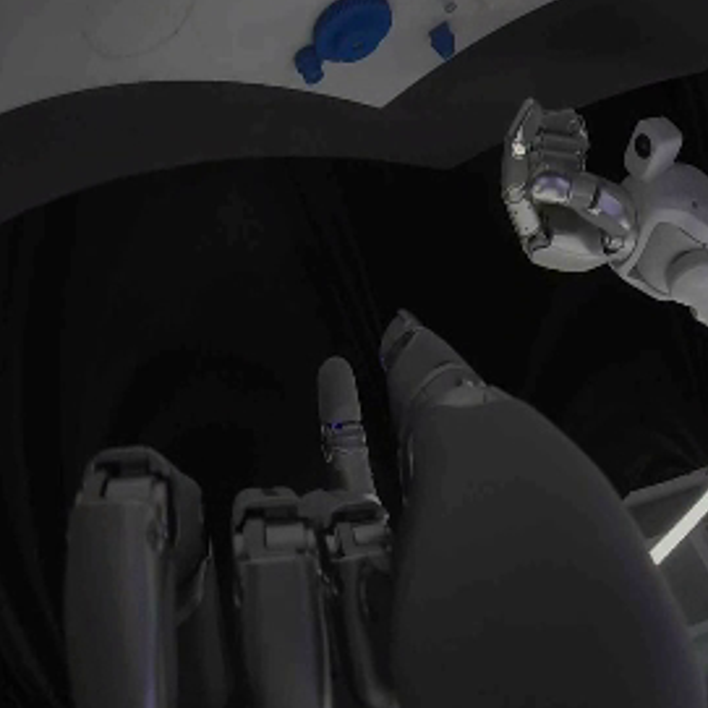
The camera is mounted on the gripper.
depth from camera for the point at [301, 105]
In metres, please.
0.352

Find the distance between the point at [484, 64] and the camera. In metres, please.
0.376

What is the direct line distance between the point at [354, 66] and the point at [484, 64], in metres?
0.178

